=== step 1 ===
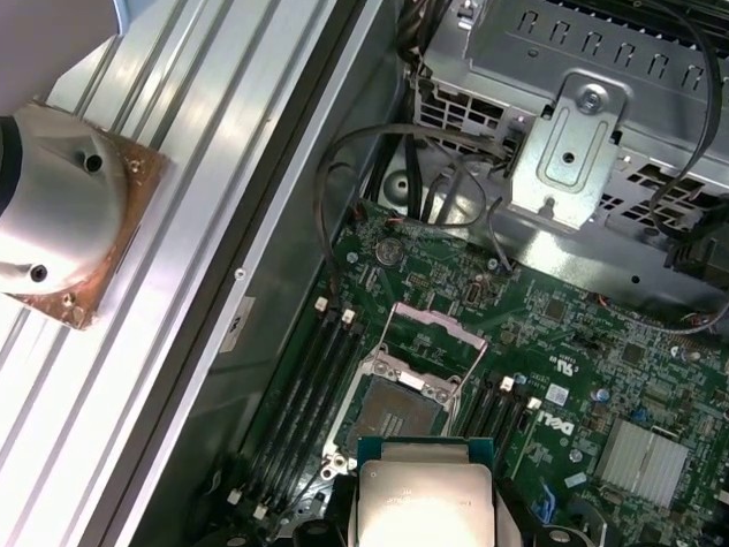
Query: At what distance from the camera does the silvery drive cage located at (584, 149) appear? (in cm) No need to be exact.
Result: The camera sees the silvery drive cage located at (584, 149) at a depth of 25 cm.
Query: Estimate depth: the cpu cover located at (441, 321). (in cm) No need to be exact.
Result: The photo places the cpu cover located at (441, 321) at a depth of 27 cm.
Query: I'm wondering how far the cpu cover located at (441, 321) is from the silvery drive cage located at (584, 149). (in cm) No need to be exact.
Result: The distance of the silvery drive cage located at (584, 149) from the cpu cover located at (441, 321) is about 12 cm.
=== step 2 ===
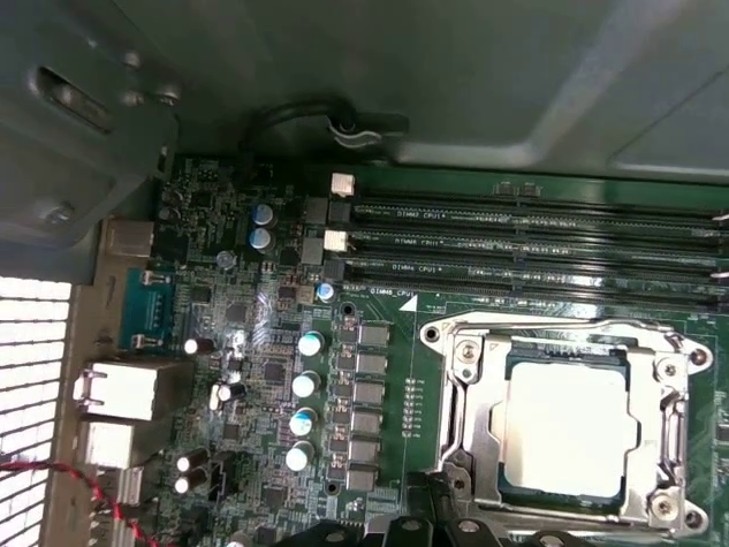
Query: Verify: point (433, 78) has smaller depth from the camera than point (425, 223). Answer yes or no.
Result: Yes.
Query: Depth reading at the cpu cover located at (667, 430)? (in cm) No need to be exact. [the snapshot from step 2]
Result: The estimated depth of the cpu cover located at (667, 430) from the camera is 15 cm.
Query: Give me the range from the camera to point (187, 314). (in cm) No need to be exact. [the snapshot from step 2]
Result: The camera sees point (187, 314) at a depth of 18 cm.
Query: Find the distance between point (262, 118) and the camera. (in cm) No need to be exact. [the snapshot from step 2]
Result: The distance from the camera to point (262, 118) is 14 cm.
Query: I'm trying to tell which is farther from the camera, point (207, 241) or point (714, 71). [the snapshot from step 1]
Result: When point (207, 241) and point (714, 71) are compared by camera distance, the farther is point (207, 241).
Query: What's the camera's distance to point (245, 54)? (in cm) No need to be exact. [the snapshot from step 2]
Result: Along the camera's viewing axis, point (245, 54) is 11 cm out.
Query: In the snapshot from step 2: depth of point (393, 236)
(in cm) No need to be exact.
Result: Along the camera's viewing axis, point (393, 236) is 17 cm out.
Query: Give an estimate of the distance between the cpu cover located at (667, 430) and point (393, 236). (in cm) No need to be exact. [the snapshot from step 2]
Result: A straight line from the cpu cover located at (667, 430) to point (393, 236) would be 12 cm long.
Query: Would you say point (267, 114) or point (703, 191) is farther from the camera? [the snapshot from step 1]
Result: Between point (267, 114) and point (703, 191), the more distant from the lens is point (267, 114).
